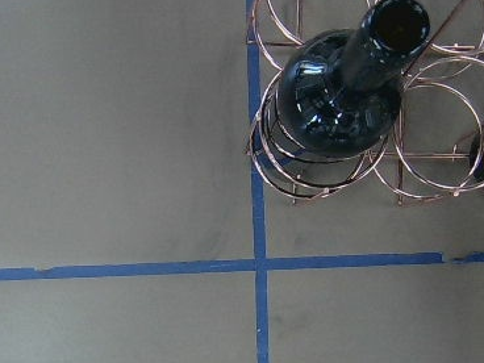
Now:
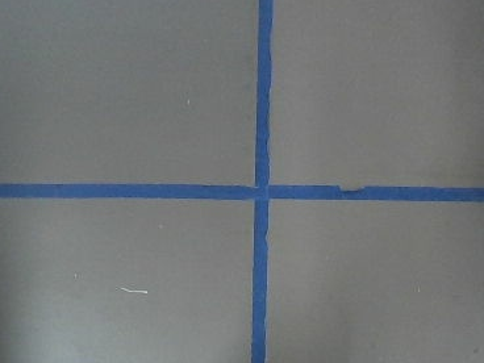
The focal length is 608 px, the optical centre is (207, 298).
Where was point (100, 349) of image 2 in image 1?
out of view
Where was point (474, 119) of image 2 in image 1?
[141, 206]
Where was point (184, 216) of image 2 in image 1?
out of view
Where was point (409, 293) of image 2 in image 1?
[97, 353]
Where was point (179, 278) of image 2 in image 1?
out of view
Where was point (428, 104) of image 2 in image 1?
[102, 196]
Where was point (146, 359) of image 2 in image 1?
out of view
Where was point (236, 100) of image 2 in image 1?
out of view
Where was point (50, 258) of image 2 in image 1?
out of view
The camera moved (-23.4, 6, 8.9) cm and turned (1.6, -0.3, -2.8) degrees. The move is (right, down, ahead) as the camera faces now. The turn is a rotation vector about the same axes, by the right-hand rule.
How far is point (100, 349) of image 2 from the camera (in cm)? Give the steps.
In image 1: out of view, so can't triangulate
Depth by eye ≈ 42.4 cm
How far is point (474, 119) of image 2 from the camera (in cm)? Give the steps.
In image 1: (141, 206)
Lens distortion: small
Without the rotation = (141, 206) rotated by (-1.6, 0.3, 2.8) degrees = (149, 220)
Shift in x = 149 - 474 = -325 px
Pixels from centre = 149 - 207 = -58 px
Depth = (focal length * move right - pixels from centre * move ahead) / shift = (608 * (-23.4) - (-58) * 8.9) / (-325) = (-14227.2 - (-516.2)) / (-325) = -13711 / (-325) = 42.2 cm
